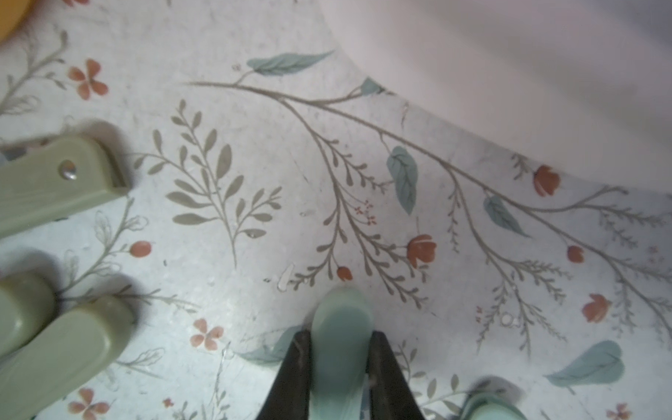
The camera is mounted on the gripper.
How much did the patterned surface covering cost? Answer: Can't tell from the photo.
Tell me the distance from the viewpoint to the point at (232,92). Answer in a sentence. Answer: The point at (232,92) appears at a camera distance of 86 millimetres.
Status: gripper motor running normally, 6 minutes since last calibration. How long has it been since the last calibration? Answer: It has been 6 minutes since the last calibration.
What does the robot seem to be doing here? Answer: Picking up or placing an item.
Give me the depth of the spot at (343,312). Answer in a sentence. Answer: The spot at (343,312) appears at a camera distance of 90 millimetres.
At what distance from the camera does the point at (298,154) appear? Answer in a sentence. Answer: The point at (298,154) lies at roughly 90 millimetres from the camera.
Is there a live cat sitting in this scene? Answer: No, there is no cat in view.
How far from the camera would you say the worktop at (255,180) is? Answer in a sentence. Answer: The distance from the camera to the worktop at (255,180) is 90 millimetres.
